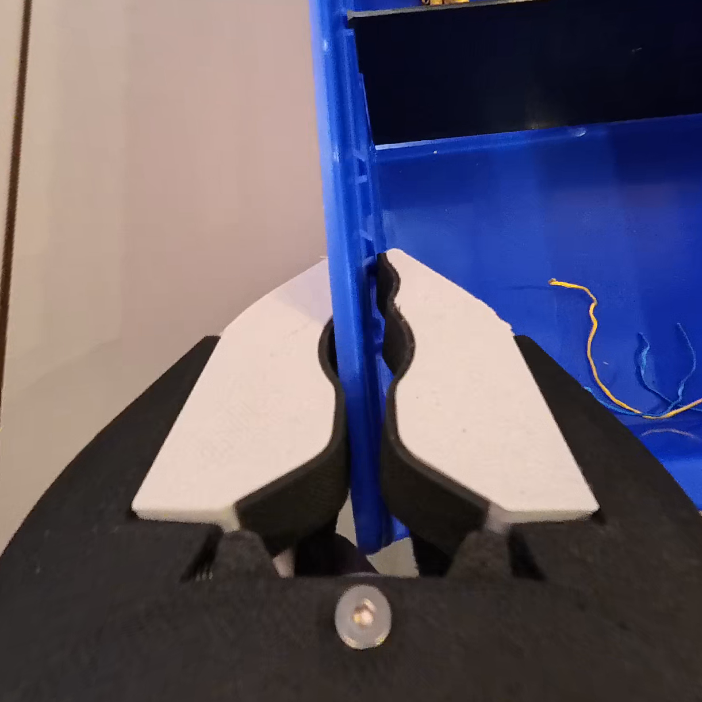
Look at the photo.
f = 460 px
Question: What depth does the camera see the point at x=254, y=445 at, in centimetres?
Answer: 7.5cm

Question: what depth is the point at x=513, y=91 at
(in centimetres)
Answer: 16.1cm

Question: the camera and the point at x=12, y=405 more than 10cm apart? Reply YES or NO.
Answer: YES

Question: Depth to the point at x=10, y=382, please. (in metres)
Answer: 0.212m

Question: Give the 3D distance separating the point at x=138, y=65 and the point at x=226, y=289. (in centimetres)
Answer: 12.4cm

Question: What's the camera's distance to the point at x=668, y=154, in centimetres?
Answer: 18.6cm

